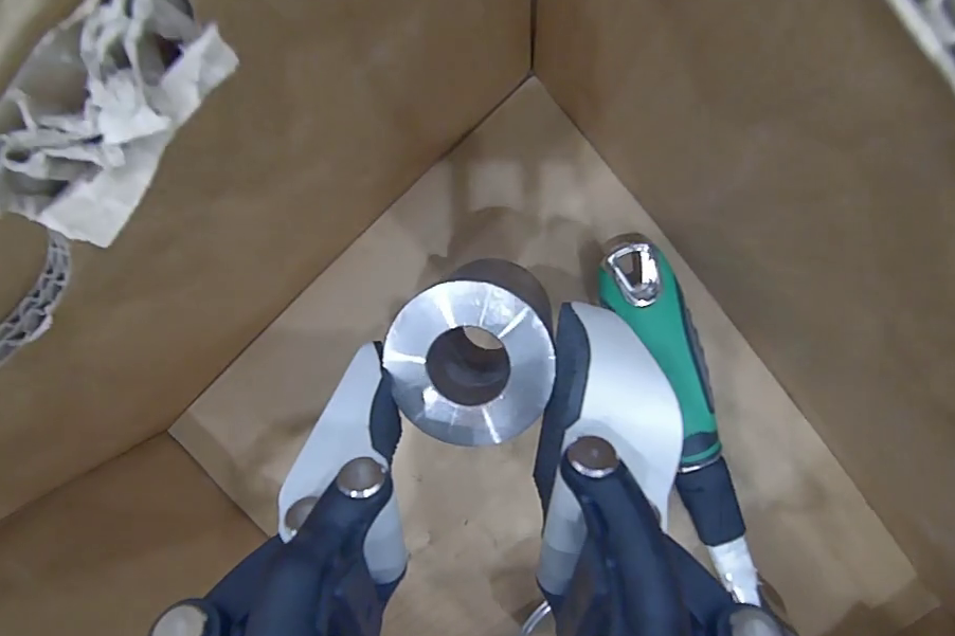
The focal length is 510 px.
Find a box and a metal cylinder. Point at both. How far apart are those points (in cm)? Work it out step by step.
Box: at (728, 83), depth: about 8.4 cm
Metal cylinder: at (506, 414), depth: about 11.1 cm
Offset across the image: about 7.1 cm
Depth offset = 11.1 - 8.4 = 2.7 cm
Straight-line distance = sqrt(offset across the image^2 + depth offset^2) = sqrt(7.1^2 + 2.7^2) = 7.6 cm
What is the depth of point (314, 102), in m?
0.096
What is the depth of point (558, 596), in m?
0.089
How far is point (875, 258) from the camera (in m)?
0.082
